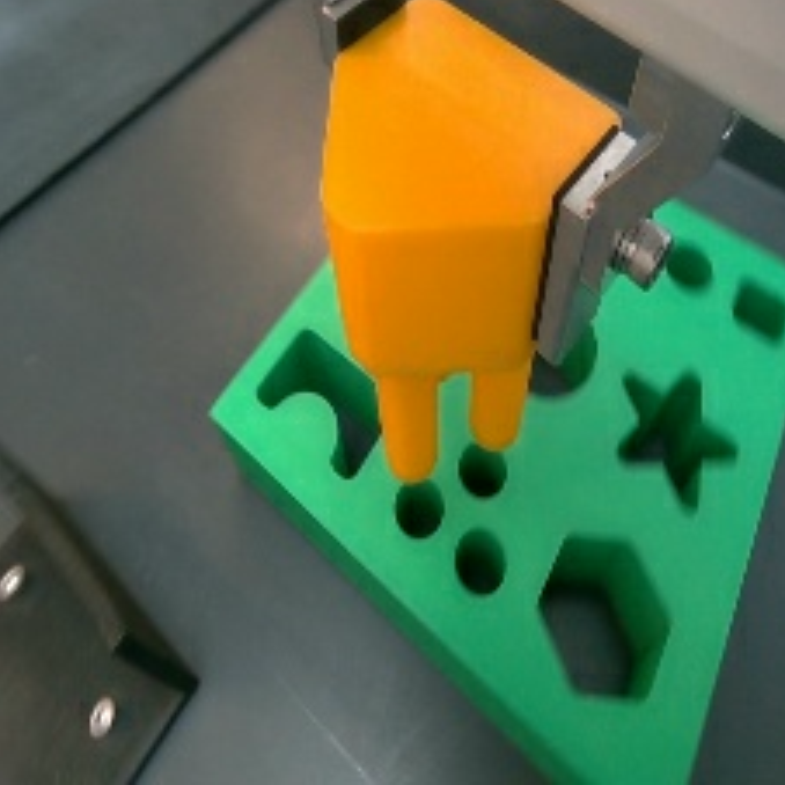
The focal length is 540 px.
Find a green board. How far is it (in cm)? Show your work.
Location: (581, 581)
Edge pixels: (231, 386), (757, 530)
Size in the image = √((757 − 231)² + (530 − 386)²) = 545 px
Actual size ≈ 24.4 cm
Distance = focal length × actual size / size in the image = 540 × 24.4 / 545 = 24.2 cm
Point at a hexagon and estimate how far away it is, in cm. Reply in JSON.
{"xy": [606, 623], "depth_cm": 26.1}
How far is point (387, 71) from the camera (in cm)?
12.8
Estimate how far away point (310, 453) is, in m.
0.248
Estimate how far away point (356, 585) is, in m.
0.266
